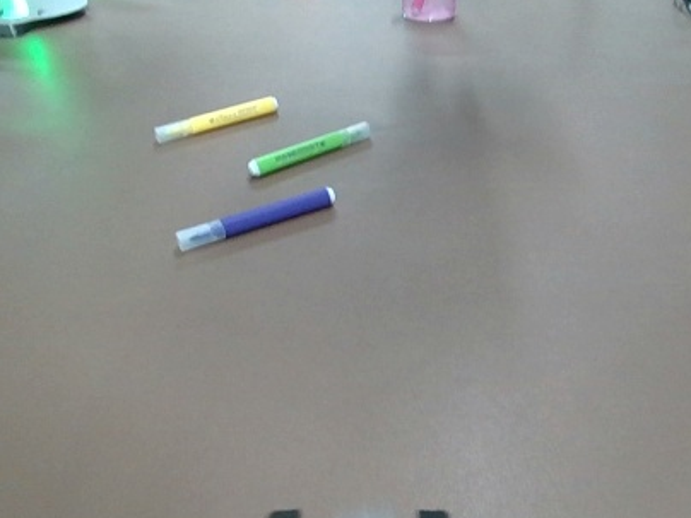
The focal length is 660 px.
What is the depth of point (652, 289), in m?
0.457
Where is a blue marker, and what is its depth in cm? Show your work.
Pixel: (231, 226)
Edges: (177, 242), (334, 194)
Span in pixels = √((334 - 177)² + (242 - 194)²) = 164 px
Actual span ≈ 13.1 cm
Distance = focal length · actual span / span in pixels = 660 · 13.1 / 164 = 52.7 cm
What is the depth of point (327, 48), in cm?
87.9
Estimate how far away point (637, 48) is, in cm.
86.7
